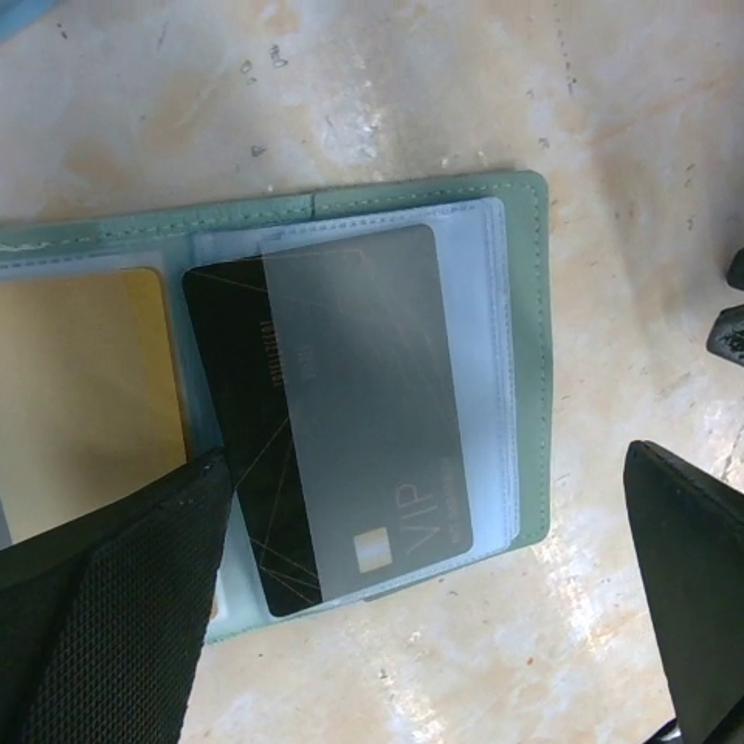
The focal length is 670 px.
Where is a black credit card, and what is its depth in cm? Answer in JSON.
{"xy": [327, 365], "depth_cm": 15.1}
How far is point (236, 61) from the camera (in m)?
0.133
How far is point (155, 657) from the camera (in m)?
0.105
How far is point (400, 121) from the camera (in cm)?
15.0
